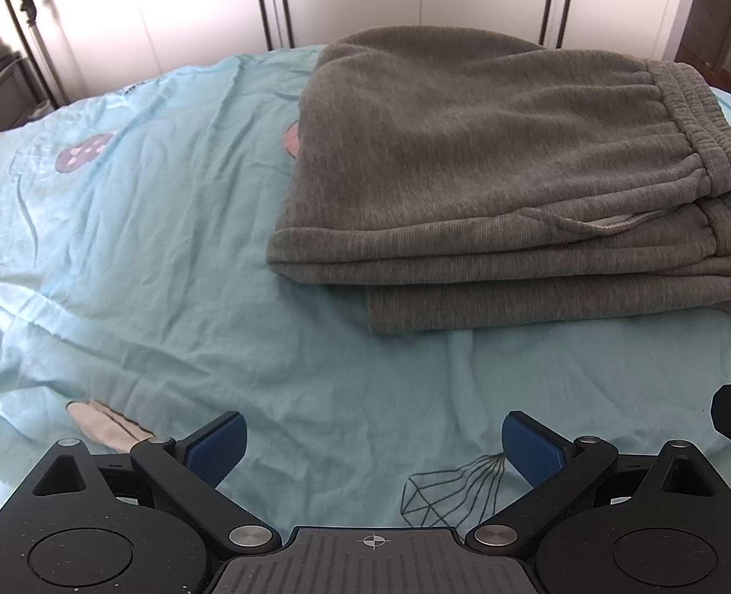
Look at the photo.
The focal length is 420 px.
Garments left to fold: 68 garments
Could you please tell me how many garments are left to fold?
68 garments
Tell me: the spot at (642,134) or the spot at (649,10), which is nearer the camera?
the spot at (642,134)
How far back from the lens is the spot at (448,384) (centimetres)? Round it.
about 22 cm
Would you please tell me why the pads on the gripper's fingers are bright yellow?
They aren't yellow; they're dark blue.
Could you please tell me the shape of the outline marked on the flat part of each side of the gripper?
Oval
Quick one: the pale blue printed bedsheet near (122,259) or the grey ribbed knit pants near (511,181), which is farther out from the camera?
the pale blue printed bedsheet
Please verify whether the lens is less than 10 cm from the spot at (245,385). (Y/N)
N
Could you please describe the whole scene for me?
A folded pair of grey pants with an elastic waistband rests on a light blue printed bedsheet. White panels with dark vertical lines are visible in the background. The black gripper with two dark blue finger pads is at the bottom of the view.
